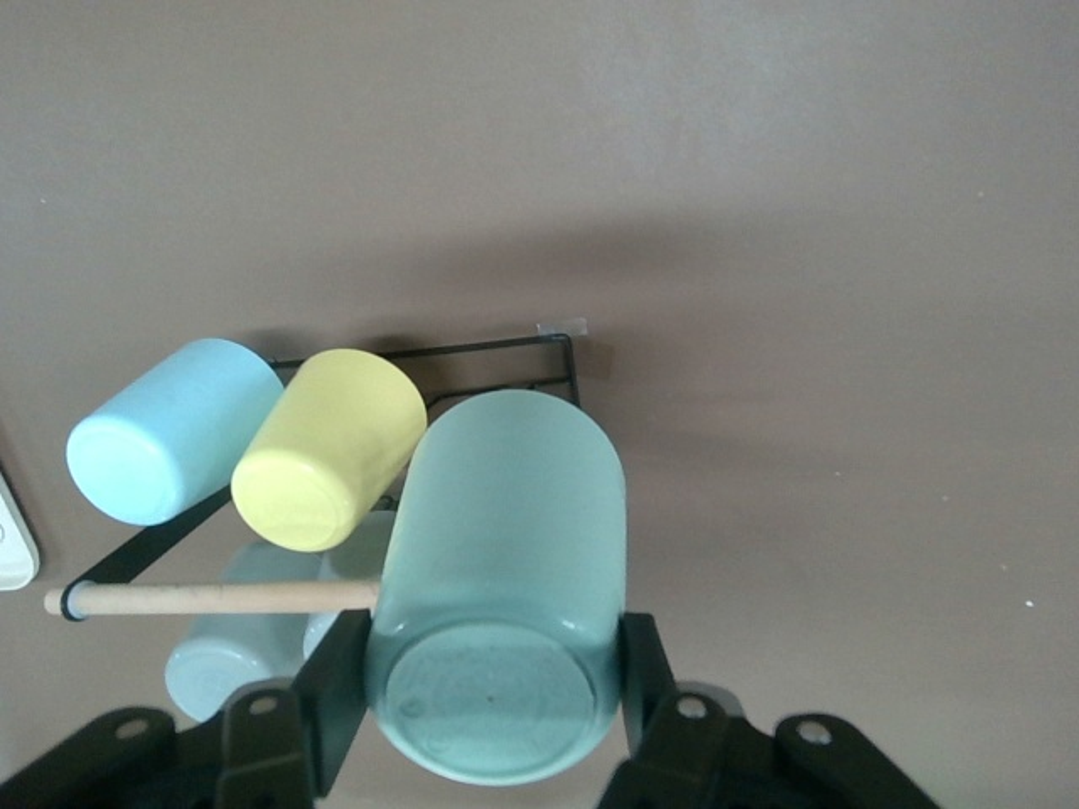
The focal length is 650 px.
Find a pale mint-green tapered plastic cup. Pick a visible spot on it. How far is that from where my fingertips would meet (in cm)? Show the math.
Where the fingertips would meet: at (500, 644), depth ≈ 16.4 cm
Pale mint-green tapered plastic cup: at (493, 648), depth ≈ 12.9 cm
Ahead = object depth - fingertip depth = 12.9 - 16.4 = -3.5 cm
Right of the fingertips ≈ 0.1 cm
Down from the fingertips ≈ -1.2 cm
Total distance = sqrt(ahead^2 + right^2 + down^2) = sqrt((-3.5)^2 + 0.1^2 + (-1.2)^2) = 3.7 cm
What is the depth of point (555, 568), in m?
0.139
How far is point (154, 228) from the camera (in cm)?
41.4
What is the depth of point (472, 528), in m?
0.147
